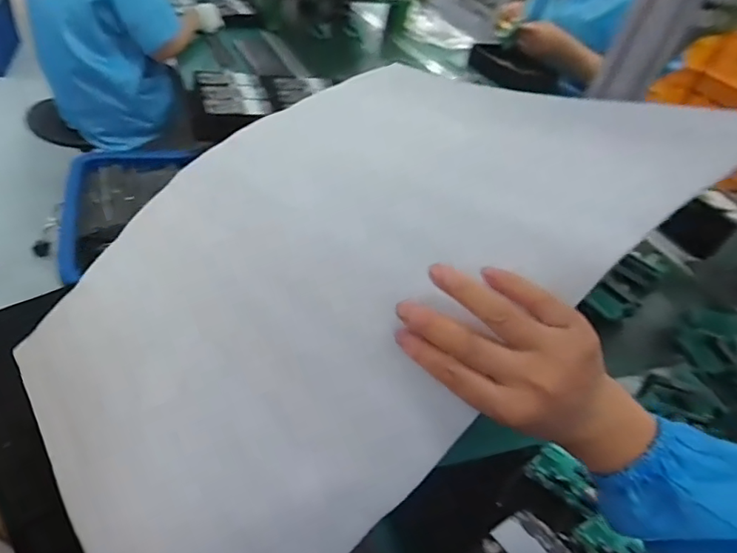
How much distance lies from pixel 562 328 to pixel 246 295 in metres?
0.24

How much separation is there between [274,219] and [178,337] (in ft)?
0.45

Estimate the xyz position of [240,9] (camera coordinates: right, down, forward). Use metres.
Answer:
(-0.459, -0.921, 1.822)

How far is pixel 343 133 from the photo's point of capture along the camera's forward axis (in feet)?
1.65

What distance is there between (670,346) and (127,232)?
2.585ft

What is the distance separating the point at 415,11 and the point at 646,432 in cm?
212.4

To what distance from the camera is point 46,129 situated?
1.52 m

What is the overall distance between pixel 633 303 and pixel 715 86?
177.8 cm

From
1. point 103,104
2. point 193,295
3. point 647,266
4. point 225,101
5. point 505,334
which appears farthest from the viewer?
point 103,104

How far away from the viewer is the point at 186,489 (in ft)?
1.14

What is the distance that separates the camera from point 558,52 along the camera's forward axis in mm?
1724

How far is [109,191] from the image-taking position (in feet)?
3.30

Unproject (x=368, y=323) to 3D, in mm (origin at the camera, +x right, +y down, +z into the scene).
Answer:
(-3, 34, 368)

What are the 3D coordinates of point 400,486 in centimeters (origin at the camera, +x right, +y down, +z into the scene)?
(1.9, 13.9, 33.6)

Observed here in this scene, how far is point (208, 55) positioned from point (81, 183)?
67.0 centimetres

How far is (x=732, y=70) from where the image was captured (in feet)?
7.08

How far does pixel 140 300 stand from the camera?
477 millimetres

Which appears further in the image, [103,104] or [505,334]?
[103,104]

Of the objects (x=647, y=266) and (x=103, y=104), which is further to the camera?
(x=103, y=104)

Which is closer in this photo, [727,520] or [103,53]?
[727,520]

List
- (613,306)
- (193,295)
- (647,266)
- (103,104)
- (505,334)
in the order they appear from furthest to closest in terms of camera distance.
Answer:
(103,104)
(647,266)
(613,306)
(193,295)
(505,334)

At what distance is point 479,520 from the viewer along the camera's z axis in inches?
20.58

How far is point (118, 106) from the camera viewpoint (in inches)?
55.72
